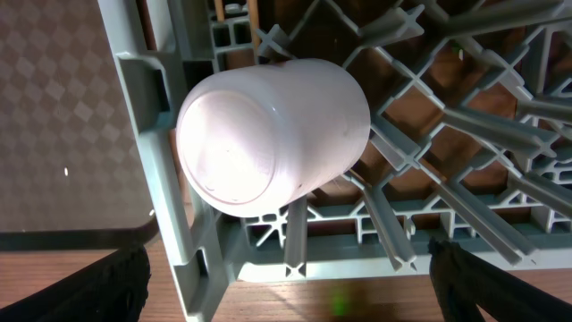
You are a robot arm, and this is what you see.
Q: Let me know the depth of the pale pink cup at <273, 134>. Use centimeters. Return JSON.
A: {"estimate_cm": 9.8}
Q: How far is the pale pink cup at <273, 134> away from the point at <433, 238>? Use centimeters. Return JSON.
A: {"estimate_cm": 16.9}
Q: Give me the depth of the point at <270, 256>. Use centimeters. Return JSON.
A: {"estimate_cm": 22.8}
Q: Determine whether the point at <284, 113> is positioned at a distance of less than 20 centimetres from the camera. Return JSON.
A: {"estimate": true}
Q: Check if the point at <140, 263> is closer to camera than the point at <483, 48>. Return JSON.
A: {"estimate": true}
Q: When you look at this photo, can you tell me which of the two, the point at <268, 228> or the point at <306, 208>, is positioned farther away from the camera that took it? Return JSON.
A: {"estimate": "point at <268, 228>"}
Q: If you stretched a string from the point at <284, 113> straight to the point at <483, 48>, how long would it be? Use centimeters. Return JSON.
A: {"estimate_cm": 15.0}
Q: Along the viewing direction, how far away is the point at <433, 238>? Use centimeters. Return JSON.
A: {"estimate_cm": 20.7}
